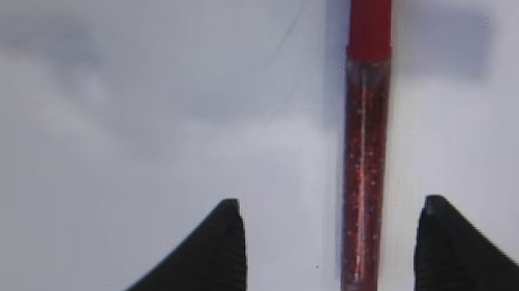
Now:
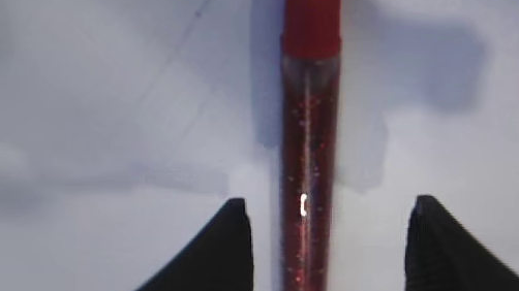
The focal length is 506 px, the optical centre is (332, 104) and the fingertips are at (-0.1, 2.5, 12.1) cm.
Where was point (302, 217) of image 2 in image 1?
[359, 189]
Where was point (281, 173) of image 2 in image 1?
[344, 152]
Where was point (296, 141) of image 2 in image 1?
[355, 126]
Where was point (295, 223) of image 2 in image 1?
[353, 194]
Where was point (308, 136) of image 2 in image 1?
[364, 122]
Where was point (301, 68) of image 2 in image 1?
[360, 69]
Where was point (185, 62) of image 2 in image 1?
[276, 65]
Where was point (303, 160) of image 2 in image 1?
[360, 140]
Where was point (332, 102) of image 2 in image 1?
[383, 97]
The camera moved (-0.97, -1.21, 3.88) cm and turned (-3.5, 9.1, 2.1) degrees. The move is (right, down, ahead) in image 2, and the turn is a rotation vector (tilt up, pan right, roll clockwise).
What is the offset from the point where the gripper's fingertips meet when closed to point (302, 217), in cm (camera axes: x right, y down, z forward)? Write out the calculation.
Match in image 1: (359, 189)
Lens distortion: small
With the camera's turn undone = (359, 189) rotated by (3.5, -9.1, -2.1) degrees = (281, 158)
Parallax in y = 158 - 217 = -59 px
Pixels from centre = 158 - 104 = 54 px
Depth = (focal length × move down - pixels from centre × move ahead) / parallax = (506 × (-1.21) - 54 × 3.88) / (-59) = (-612.26 - 209.52) / (-59) = -821.78 / (-59) = 13.9 cm
Right of the camera = (x - centre x) × depth / focal length = (302 - 332) × 13.9 / 506 = -0.8 cm
Down from the camera = (y - centre y) × depth / focal length = (217 - 104) × 13.9 / 506 = 3.1 cm
Offset = (right, down, depth) - fingertips = (-0.8, 3.1, 13.9) - (-0.1, 2.5, 12.1) = (-0.7, 0.6, 1.8) cm
Is that point where the fingertips would close? maybe
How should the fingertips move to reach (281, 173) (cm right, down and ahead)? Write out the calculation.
Match in image 1: (344, 152)
Lens distortion: small
With the camera's turn undone = (344, 152) rotated by (3.5, -9.1, -2.1) degrees = (265, 122)
Parallax in y = 122 - 173 = -51 px
Pixels from centre = 122 - 104 = 18 px
Depth = (focal length × move down - pixels from centre × move ahead) / parallax = (506 × (-1.21) - 18 × 3.88) / (-51) = (-612.26 - 69.84) / (-51) = -682.1 / (-51) = 13.4 cm
Right of the camera = (x - centre x) × depth / focal length = (281 - 332) × 13.4 / 506 = -1.4 cm
Down from the camera = (y - centre y) × depth / focal length = (173 - 104) × 13.4 / 506 = 1.8 cm
Offset = (right, down, depth) - fingertips = (-1.4, 1.8, 13.4) - (-0.1, 2.5, 12.1) = (-1.3, -0.7, 1.3) cm
Is that point where the fingertips would close? no
